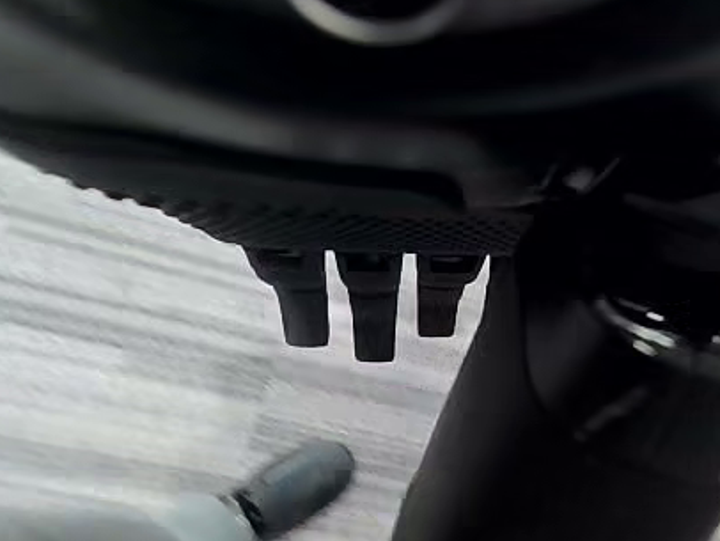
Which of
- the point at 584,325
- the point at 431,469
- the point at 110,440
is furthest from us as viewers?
the point at 110,440

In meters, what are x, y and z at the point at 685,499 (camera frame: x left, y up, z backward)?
(-0.037, -0.026, -0.054)

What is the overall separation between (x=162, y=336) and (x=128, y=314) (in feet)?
0.142

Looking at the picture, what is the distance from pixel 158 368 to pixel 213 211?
23.12 inches

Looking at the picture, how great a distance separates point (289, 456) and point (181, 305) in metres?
0.216

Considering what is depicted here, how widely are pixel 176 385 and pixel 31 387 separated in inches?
5.50

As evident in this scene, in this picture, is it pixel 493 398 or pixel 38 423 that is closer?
pixel 493 398

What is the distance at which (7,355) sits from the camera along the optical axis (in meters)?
0.610

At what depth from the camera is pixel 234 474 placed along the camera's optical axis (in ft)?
1.897

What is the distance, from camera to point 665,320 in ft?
0.184

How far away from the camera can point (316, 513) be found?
0.516 meters

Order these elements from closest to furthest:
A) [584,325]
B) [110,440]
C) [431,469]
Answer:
1. [584,325]
2. [431,469]
3. [110,440]

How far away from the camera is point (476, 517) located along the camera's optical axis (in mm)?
66

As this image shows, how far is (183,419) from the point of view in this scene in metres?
0.597

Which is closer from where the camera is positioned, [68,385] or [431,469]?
[431,469]

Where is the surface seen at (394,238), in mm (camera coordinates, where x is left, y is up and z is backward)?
(-5, 5, -80)

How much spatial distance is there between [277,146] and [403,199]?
0.015 meters

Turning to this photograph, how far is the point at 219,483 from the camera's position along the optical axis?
573mm

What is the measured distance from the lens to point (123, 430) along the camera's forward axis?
0.590 m

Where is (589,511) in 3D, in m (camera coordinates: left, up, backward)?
(-0.027, -0.028, -0.057)

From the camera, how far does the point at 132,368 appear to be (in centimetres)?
61.4

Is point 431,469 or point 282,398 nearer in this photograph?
point 431,469

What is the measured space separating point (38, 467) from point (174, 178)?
623 millimetres
